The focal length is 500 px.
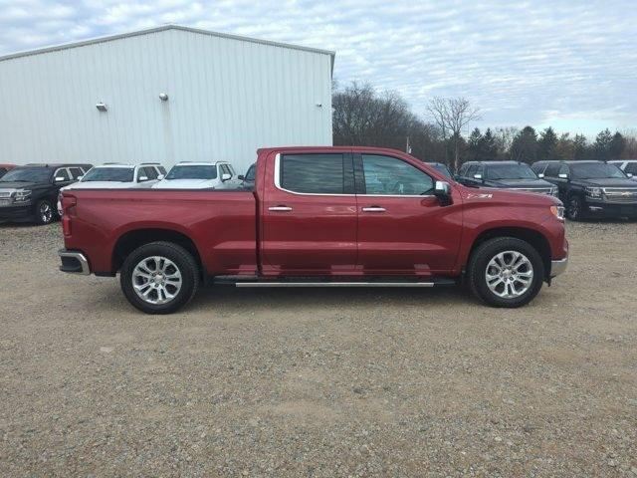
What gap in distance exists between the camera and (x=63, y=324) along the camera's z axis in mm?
5332

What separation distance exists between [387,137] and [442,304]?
64630 mm

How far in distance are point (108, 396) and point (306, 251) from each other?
8.29ft

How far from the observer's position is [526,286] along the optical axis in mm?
5605

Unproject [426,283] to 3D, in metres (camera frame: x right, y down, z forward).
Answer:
(1.19, 0.49, 5.52)

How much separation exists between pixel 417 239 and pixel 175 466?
3.55 meters

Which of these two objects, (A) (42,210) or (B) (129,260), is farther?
(A) (42,210)

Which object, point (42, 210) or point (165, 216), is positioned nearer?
point (165, 216)

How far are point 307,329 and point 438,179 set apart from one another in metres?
2.20

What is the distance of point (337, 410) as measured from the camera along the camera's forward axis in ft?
11.2

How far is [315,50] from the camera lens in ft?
69.3

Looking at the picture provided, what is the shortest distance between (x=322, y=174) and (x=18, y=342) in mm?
3512

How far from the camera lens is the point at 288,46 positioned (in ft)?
68.5

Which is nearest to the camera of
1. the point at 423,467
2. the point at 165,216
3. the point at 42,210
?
the point at 423,467

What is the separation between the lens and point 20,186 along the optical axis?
44.7 ft

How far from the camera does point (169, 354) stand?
4.44 m

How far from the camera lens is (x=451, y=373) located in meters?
3.95

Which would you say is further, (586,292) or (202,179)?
(202,179)

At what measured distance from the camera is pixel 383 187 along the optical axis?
18.4 ft

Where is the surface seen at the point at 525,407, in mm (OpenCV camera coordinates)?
(1409, 1151, 3402)

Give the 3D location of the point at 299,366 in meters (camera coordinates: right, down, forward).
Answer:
(-0.16, 1.06, 4.12)

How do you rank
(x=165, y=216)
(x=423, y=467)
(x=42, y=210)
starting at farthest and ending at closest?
(x=42, y=210) → (x=165, y=216) → (x=423, y=467)

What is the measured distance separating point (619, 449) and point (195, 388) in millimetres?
2810
